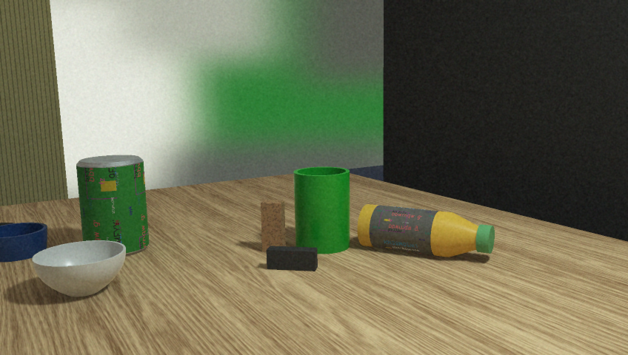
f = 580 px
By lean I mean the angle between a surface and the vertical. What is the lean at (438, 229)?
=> 25 deg.
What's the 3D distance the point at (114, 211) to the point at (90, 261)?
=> 0.076 m.
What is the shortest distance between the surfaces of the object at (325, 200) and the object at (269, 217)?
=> 0.012 m.
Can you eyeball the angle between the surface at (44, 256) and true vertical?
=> 8 deg.
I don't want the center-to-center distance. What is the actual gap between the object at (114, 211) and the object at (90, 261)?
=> 0.057 m.
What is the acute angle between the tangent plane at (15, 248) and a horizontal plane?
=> 83 deg.
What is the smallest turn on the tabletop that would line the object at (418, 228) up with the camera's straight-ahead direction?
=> 61 deg.
